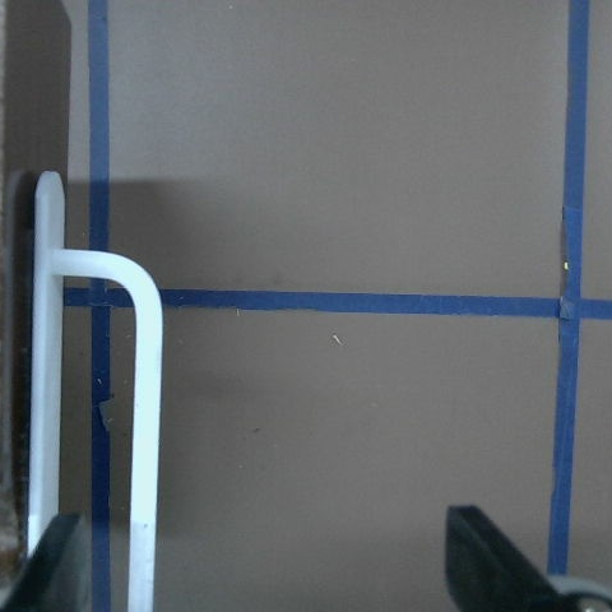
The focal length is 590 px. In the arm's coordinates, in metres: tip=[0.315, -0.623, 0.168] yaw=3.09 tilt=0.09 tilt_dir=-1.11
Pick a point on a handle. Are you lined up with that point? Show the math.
Handle: pixel (143, 383)
Going straight down, the gripper lands at: (255, 413)
Offset right in the picture ~ -0.035 m
Offset up in the picture ~ 0.036 m
Picture right, in the arm's axes = (cos(yaw), sin(yaw)) = (cos(3.09), sin(3.09)) = (-0.999, 0.052)
Picture up, in the arm's axes = (-sin(yaw), cos(yaw)) = (-0.052, -0.999)
Move = offset right * picture right + offset up * picture up = -0.035 * (-0.999, 0.052) + 0.036 * (-0.052, -0.999) = (0.033, -0.038) m
Goal = tip + move = (0.315, -0.623) + (0.033, -0.038) = (0.348, -0.661) m
Distance to move = sqrt(0.033**2 + (-0.038)**2) = 0.050 m
Lined up (within 0.02 m)? 0.050 >= 0.02, so no
